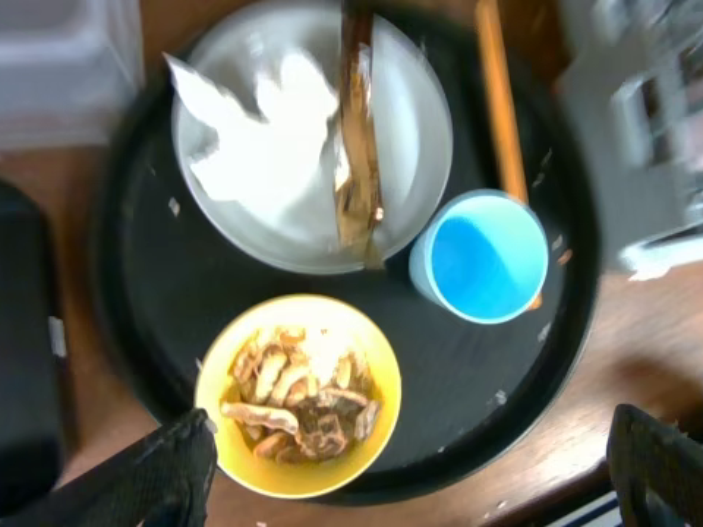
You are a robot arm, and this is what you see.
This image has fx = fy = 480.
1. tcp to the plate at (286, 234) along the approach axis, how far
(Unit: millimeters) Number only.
238
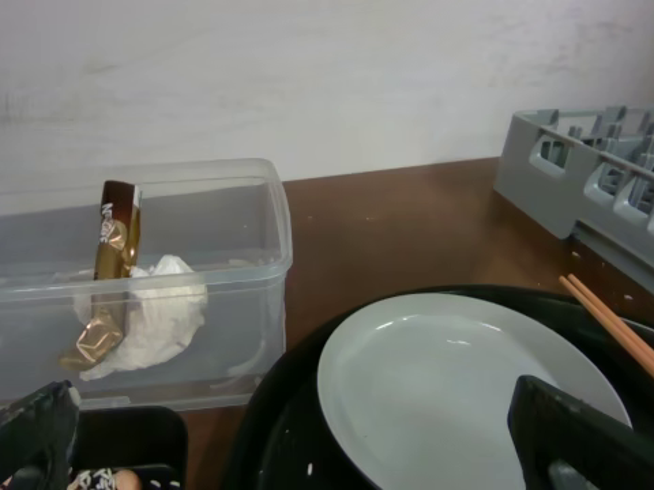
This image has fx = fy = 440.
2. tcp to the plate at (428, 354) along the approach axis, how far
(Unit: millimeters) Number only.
191
